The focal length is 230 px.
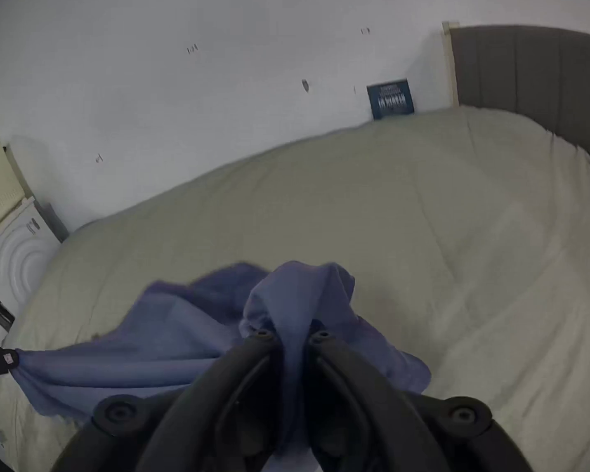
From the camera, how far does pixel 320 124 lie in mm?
808

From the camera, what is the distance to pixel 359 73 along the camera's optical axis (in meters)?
0.692

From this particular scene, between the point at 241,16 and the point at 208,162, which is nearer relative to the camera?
the point at 241,16

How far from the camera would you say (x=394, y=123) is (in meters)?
0.655

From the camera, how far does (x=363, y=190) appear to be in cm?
40.6

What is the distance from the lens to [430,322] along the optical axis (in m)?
0.197

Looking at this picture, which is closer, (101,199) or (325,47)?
(325,47)

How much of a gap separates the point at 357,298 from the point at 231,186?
1.616ft

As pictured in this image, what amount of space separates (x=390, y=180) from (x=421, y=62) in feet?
2.260

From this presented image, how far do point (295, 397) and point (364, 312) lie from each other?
164 millimetres

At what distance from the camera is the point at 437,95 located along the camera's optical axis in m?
0.725

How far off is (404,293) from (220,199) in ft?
1.608

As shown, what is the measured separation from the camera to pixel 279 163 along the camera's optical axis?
659 mm

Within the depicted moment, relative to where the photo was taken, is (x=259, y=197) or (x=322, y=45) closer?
(x=259, y=197)

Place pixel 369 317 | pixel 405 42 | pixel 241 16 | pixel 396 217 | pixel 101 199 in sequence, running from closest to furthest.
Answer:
pixel 369 317 < pixel 396 217 < pixel 241 16 < pixel 405 42 < pixel 101 199

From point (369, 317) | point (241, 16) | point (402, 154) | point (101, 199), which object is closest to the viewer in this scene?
point (369, 317)

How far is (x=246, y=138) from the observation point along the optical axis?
0.823 m

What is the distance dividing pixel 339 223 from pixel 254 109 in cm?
63.1

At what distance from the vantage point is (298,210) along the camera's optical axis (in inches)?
16.58

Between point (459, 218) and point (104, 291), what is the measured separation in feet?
2.262

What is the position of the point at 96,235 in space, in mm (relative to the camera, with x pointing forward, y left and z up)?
(751, 826, -15)

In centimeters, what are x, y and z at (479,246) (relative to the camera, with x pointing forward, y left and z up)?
(23.2, -22.8, -1.7)

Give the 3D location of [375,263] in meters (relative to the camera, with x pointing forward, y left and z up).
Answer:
(0.275, -0.098, -0.035)
